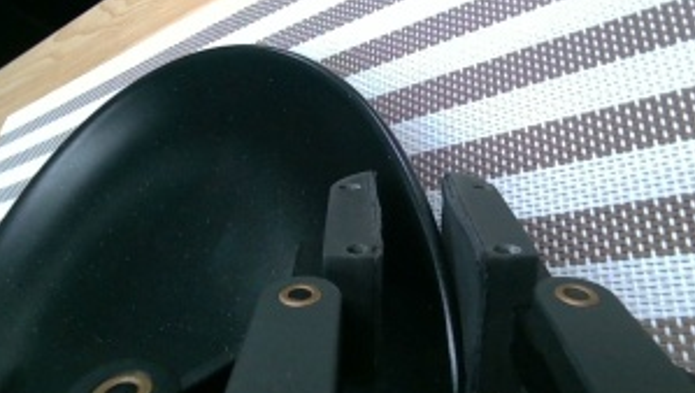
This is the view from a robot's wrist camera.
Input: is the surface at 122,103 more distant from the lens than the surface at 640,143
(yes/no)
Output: Yes.
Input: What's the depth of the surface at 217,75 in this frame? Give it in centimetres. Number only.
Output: 16.9
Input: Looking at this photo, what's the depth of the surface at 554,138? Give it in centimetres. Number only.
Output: 11.4
